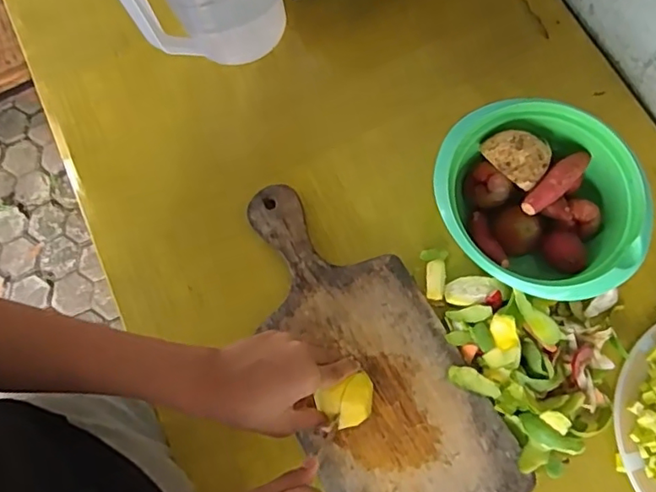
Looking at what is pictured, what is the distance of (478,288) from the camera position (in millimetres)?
545

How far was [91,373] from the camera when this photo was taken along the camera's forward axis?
413 mm

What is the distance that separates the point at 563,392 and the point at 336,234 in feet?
0.88

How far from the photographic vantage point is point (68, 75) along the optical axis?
671 millimetres

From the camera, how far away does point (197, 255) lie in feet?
2.00

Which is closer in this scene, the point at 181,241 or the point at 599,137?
the point at 599,137

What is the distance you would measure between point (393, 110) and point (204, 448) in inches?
15.61

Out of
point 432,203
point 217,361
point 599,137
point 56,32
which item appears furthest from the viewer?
point 56,32

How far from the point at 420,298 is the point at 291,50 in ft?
1.05

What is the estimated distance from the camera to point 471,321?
541 mm

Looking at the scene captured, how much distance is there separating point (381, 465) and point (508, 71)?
437 mm

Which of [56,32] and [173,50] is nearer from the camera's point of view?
[173,50]

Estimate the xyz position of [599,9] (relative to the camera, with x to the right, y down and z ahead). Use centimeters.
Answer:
(30.6, -26.6, 59.6)

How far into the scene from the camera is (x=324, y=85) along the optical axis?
639 mm

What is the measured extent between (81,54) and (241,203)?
27.1cm

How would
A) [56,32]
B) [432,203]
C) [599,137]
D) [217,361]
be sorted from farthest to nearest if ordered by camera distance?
[56,32], [432,203], [599,137], [217,361]

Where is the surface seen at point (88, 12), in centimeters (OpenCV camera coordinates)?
(-28.3, -28.0, 67.8)

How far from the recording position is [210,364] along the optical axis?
44.1 centimetres

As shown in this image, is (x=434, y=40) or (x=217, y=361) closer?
(x=217, y=361)

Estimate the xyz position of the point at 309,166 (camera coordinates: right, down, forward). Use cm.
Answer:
(-1.9, -8.9, 62.2)

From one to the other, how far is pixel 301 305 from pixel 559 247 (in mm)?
255

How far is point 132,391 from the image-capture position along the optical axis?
0.42m

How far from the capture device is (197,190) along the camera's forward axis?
0.63 meters
